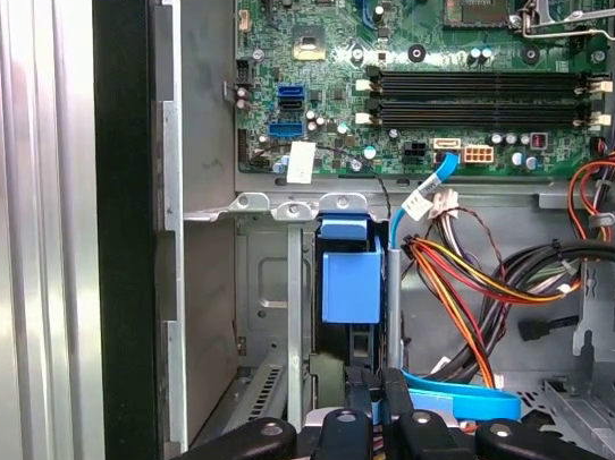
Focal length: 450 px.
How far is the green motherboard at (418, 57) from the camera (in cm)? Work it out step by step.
True size ≈ 24.0 cm
Endpoints: (238, 57), (606, 57)
Apparent size = 606 - 238 = 368 px
Depth = focal length × true size / apparent size = 450 × 24.0 / 368 = 29.3 cm
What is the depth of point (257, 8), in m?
0.296
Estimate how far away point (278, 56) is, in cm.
29.7
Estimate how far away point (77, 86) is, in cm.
32.0
